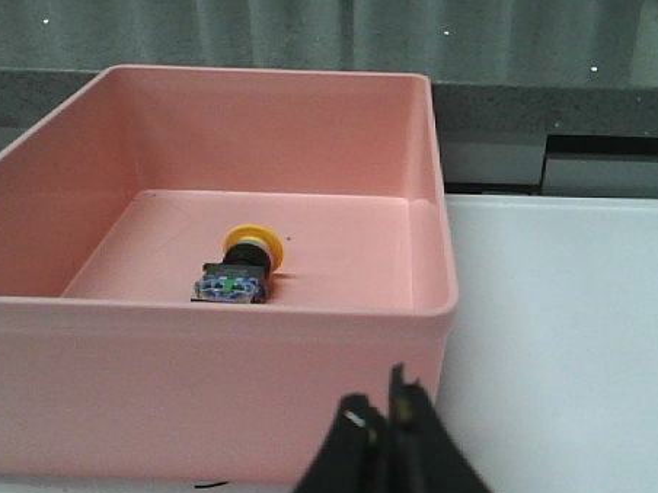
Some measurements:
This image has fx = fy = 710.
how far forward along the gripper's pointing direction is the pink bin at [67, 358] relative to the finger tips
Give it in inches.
About 5.8 inches, forward only.
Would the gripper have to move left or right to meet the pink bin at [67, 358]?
Left, I think.
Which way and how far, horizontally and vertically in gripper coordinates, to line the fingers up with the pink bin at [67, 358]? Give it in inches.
Go 4.8 inches left and 2.6 inches down.
